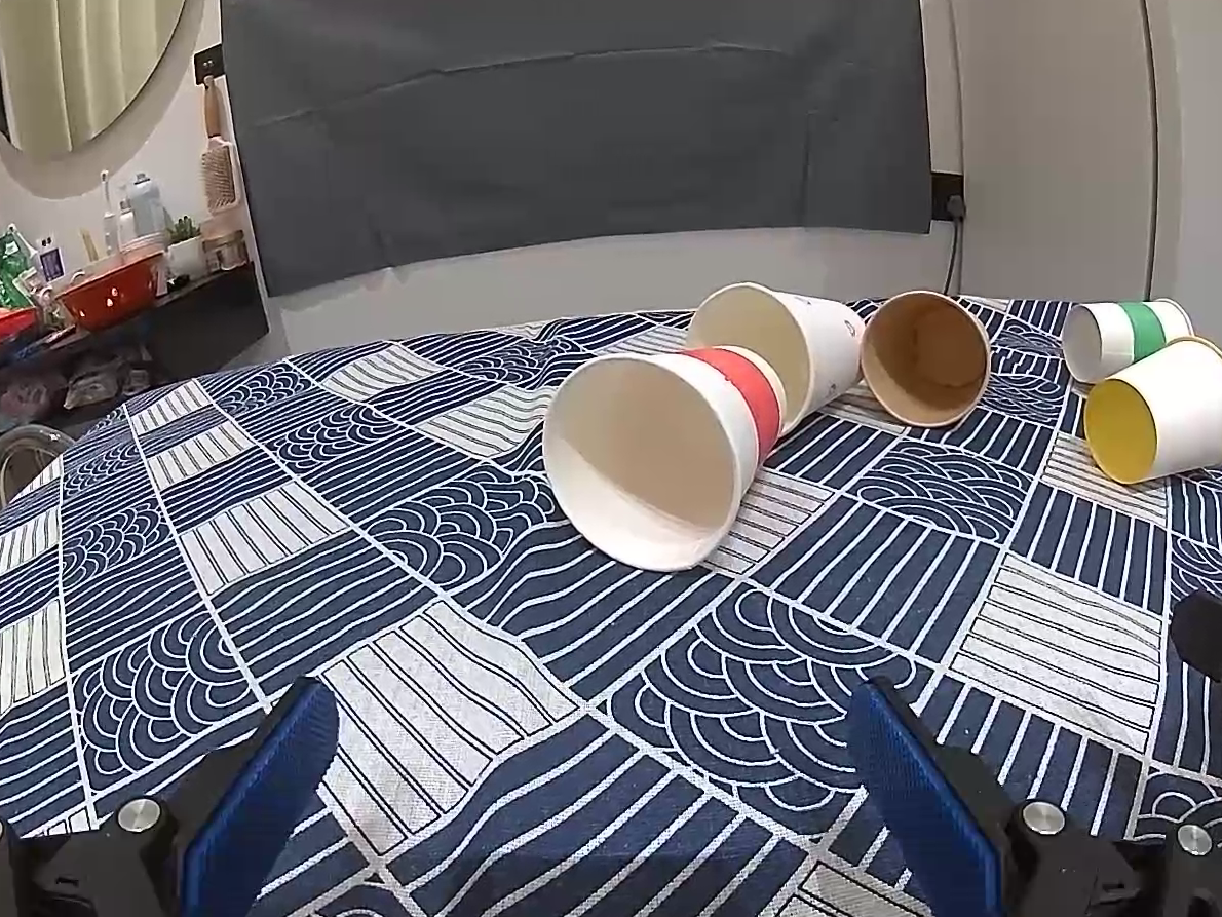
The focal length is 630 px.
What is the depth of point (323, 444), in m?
0.351
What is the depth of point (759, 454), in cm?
22.0
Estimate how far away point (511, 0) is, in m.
0.726
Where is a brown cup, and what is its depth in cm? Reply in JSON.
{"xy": [924, 357], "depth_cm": 32.3}
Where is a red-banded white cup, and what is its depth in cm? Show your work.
Position in the image: (655, 446)
Edges: (557, 390), (747, 488)
Size in the image = √((747 − 557)² + (488 − 390)²) = 214 px
True size ≈ 7.2 cm
Depth = focal length × true size / size in the image = 630 × 7.2 / 214 = 21.2 cm
